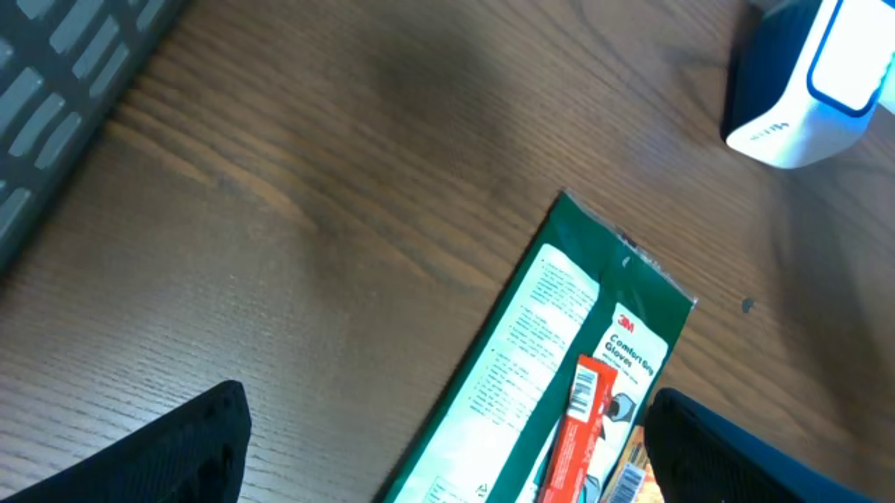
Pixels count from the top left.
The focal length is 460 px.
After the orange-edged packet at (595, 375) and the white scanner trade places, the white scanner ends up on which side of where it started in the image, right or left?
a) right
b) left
b)
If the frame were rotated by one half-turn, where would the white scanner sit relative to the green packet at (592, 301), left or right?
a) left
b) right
a)
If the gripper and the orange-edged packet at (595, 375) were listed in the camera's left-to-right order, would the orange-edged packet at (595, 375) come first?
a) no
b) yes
a)
